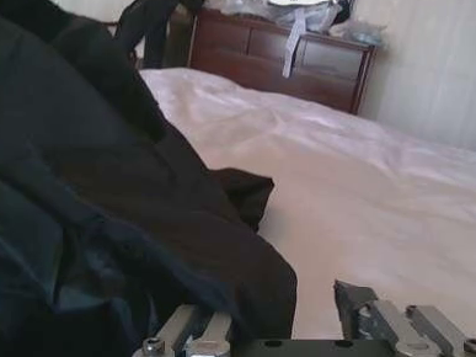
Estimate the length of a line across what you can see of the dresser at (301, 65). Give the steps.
Physical size: about 115.0 cm
Edge pixels: (193, 38), (366, 81)
Apparent size = sqrt((366 - 193)^2 + (81 - 38)^2) = 178 px
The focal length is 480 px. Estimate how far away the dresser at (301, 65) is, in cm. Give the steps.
Depth = focal length * physical size / apparent size = 480 * 115.0 / 178 = 310.1 cm
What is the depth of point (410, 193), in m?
0.733
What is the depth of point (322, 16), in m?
2.933
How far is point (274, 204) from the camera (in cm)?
55.3
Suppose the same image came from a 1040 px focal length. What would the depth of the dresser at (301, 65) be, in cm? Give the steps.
Depth = focal length * physical size / apparent size = 1040 * 115.0 / 178 = 671.9 cm
